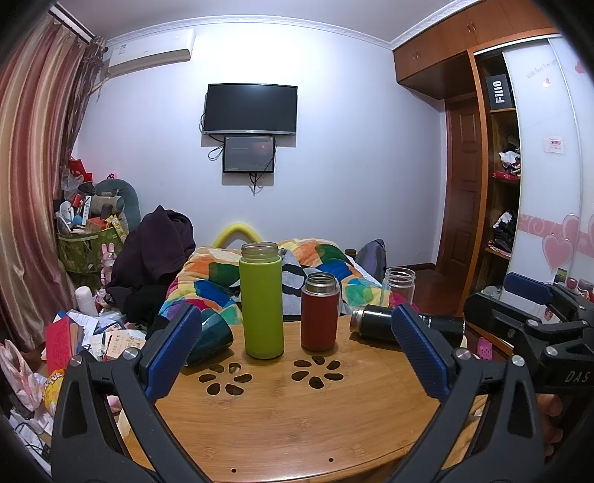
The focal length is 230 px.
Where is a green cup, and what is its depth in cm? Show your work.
Pixel: (261, 301)
Edge pixels: (241, 301), (282, 300)
Size in pixels = √((282 - 241)² + (301 - 300)²) = 41 px
Actual size ≈ 6.0 cm
Depth = focal length · actual size / size in pixels = 230 · 6.0 / 41 = 33.7 cm
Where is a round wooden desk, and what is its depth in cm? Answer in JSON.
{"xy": [297, 420], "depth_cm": 20.8}
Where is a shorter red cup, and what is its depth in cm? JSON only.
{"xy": [320, 312], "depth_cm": 33.5}
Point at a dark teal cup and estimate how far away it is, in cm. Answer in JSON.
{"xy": [212, 336], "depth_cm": 30.4}
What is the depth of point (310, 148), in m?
1.807
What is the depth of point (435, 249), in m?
2.377
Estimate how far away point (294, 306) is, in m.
0.581
